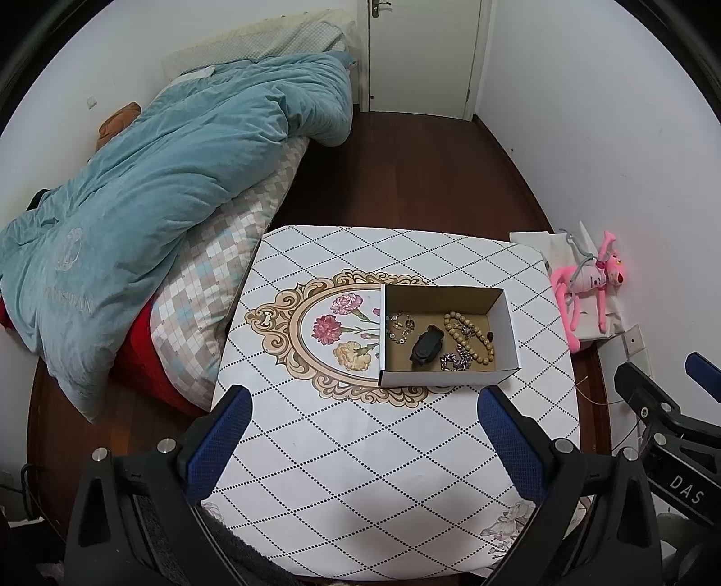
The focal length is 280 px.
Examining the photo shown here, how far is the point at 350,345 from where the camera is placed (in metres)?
0.398

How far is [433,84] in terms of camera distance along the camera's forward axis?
1579 mm

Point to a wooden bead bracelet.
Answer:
(469, 336)

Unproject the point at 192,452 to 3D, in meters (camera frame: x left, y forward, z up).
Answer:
(0.051, 0.063, -0.044)

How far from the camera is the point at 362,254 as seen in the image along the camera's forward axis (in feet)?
1.589

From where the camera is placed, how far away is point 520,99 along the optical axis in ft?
3.508

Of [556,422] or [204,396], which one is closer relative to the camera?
[556,422]

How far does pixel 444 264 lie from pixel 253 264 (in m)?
0.346

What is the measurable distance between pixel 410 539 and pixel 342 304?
36.0 cm

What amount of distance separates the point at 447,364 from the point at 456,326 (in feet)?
0.208

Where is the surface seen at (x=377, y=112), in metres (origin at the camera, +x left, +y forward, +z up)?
(-0.119, 1.850, 1.577)

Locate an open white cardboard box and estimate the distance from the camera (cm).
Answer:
(451,377), 32.3 cm

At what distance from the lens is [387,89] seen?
5.470 ft

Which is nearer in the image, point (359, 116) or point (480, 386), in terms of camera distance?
point (480, 386)

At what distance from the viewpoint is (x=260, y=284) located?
0.452 m

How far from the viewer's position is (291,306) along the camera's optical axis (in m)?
0.432

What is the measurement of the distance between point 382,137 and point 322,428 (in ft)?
5.878

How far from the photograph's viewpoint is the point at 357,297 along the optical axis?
43.9cm

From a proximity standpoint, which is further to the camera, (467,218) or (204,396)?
(467,218)
